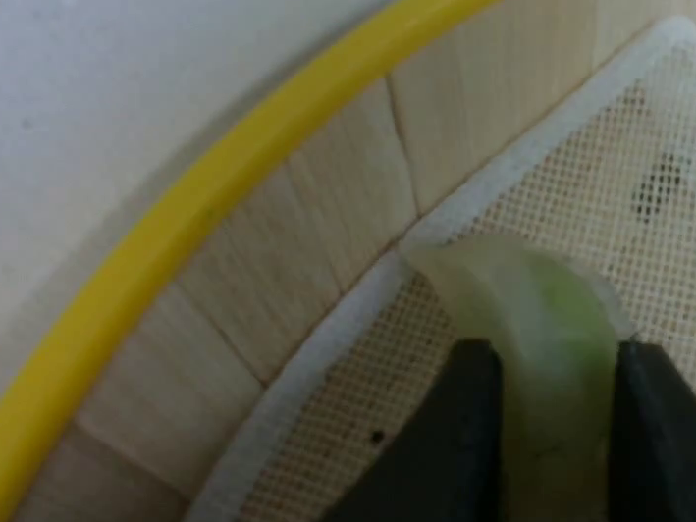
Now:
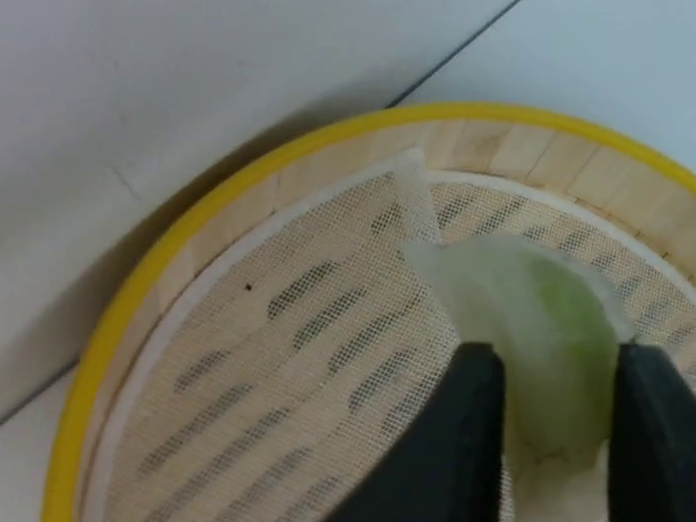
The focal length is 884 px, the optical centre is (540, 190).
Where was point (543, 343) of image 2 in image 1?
moved
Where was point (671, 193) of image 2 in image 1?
out of view
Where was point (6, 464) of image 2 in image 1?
out of view
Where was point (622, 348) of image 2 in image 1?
on the gripper
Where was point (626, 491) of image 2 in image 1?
on the gripper
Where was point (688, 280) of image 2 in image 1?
out of view
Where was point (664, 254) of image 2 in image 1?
out of view
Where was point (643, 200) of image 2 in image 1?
out of view
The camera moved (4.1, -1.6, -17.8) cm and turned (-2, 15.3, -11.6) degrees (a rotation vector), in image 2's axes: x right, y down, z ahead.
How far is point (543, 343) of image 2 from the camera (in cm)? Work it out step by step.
Same point in image 1: it moved, so can't triangulate
Estimated depth ≈ 12.0 cm
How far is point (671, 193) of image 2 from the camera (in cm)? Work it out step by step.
Same point in image 1: out of view, so can't triangulate
Estimated depth ≈ 32.2 cm
